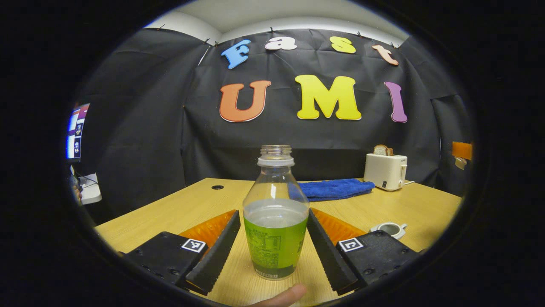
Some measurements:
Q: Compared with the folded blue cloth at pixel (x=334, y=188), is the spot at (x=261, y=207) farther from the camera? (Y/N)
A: N.
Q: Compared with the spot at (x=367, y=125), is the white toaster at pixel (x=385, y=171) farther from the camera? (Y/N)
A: N.
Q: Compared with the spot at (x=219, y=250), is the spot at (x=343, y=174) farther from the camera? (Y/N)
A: Y.
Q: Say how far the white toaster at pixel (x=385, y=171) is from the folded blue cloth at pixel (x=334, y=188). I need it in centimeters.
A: Looks like 23.8 centimetres.
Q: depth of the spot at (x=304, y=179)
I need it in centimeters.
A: Close to 62.0 centimetres.
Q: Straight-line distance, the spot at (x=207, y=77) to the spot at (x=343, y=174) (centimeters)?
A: Looks like 101.8 centimetres.
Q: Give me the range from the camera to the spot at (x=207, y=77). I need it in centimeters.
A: Depth: 66.7 centimetres.
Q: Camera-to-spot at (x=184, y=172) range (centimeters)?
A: Somewhere near 64.6 centimetres.
